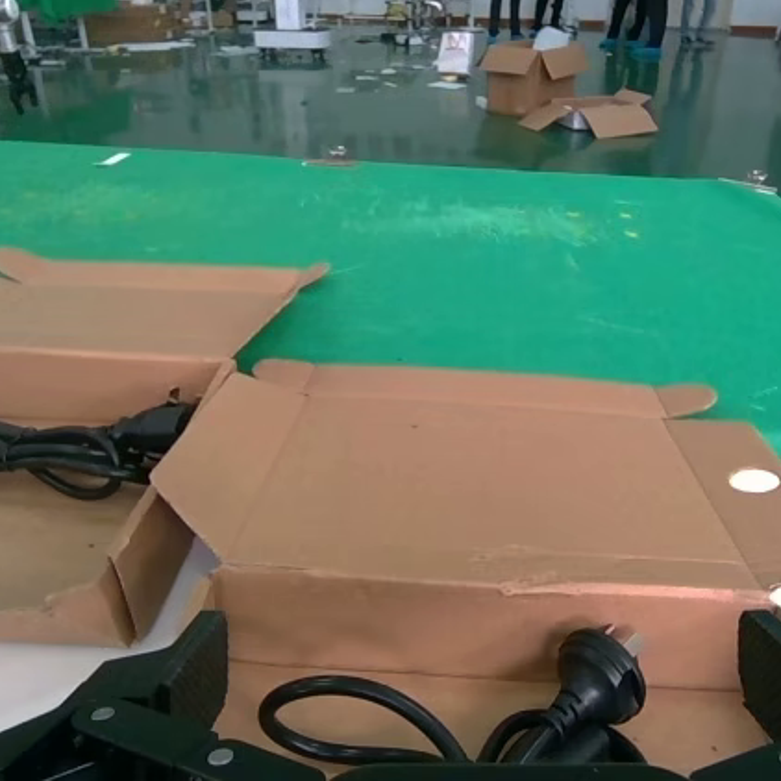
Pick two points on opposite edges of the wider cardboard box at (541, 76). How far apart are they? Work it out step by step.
Actual size ≈ 51.2 cm
Opposite edges: (487, 82), (579, 72)
Apparent size = √((579 - 487)² + (82 - 72)²) = 93 px
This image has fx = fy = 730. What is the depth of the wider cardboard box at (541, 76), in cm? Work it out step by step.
Depth = focal length × actual size / apparent size = 730 × 51.2 / 93 = 401.9 cm
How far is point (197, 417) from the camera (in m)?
0.380
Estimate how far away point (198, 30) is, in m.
6.465
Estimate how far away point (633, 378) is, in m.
0.517
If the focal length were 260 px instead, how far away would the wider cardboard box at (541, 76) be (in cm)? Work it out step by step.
Depth = focal length × actual size / apparent size = 260 × 51.2 / 93 = 143.1 cm
